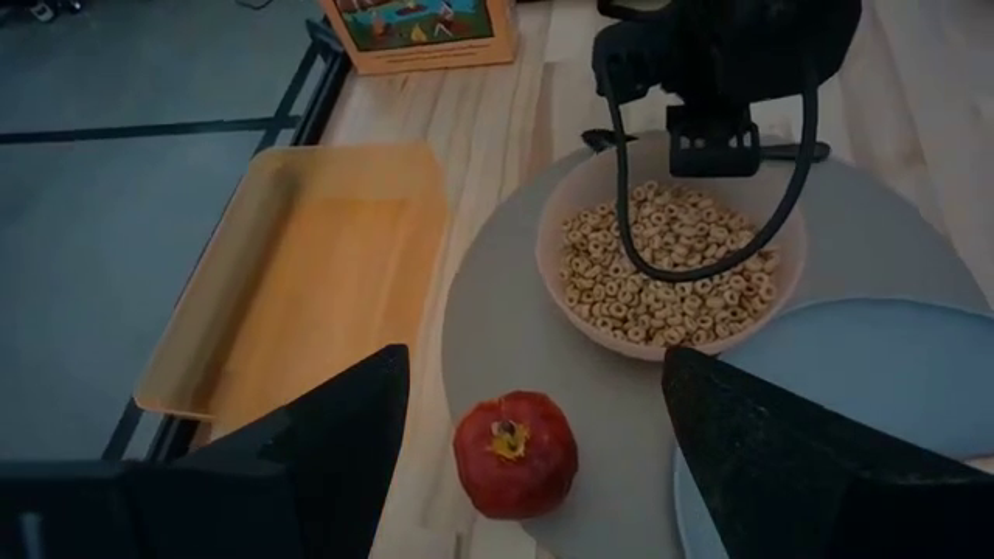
Q: What distance lies between the red apple at pixel (514, 455) and the tips of the gripper? Roughly is fine.
A: Around 17 cm, I'd say.
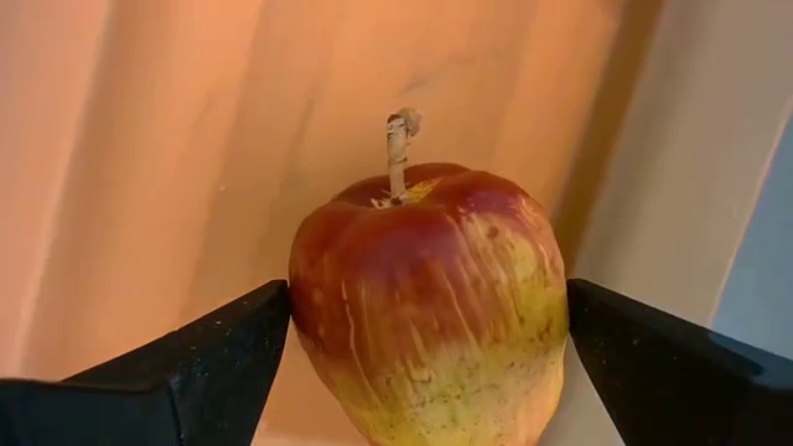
Q: What distance lies between the red apple at pixel (428, 300) and the tips of the gripper? Roughly is fine.
A: Around 3 cm, I'd say.
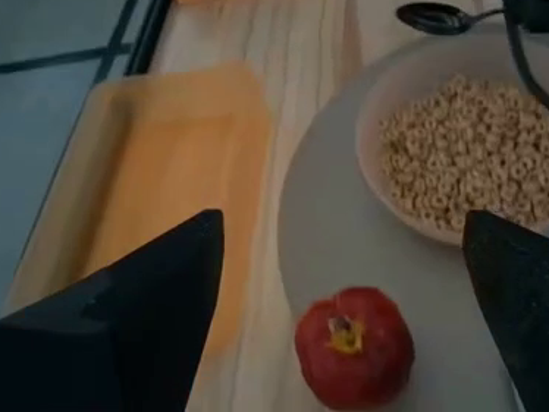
Q: What distance lies between the red apple at pixel (353, 346) and the tips of the gripper? Roughly is fine.
A: Around 18 cm, I'd say.
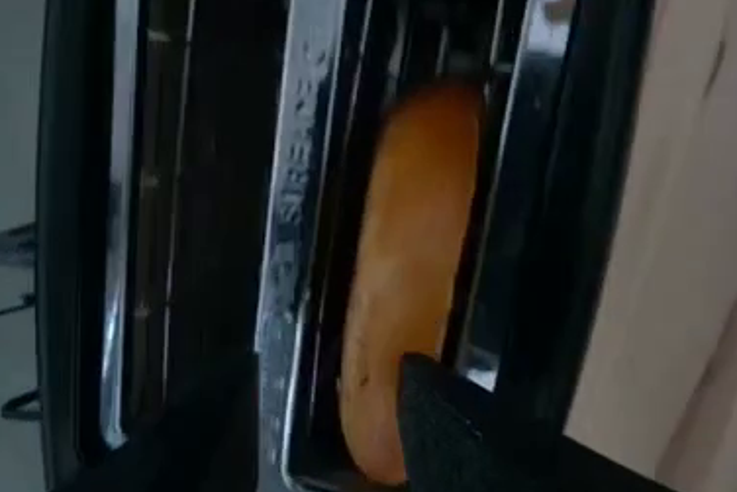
Q: What distance lies between the bagel at pixel (406, 279) and the tips of the gripper? Roughly is fine.
A: Around 2 cm, I'd say.
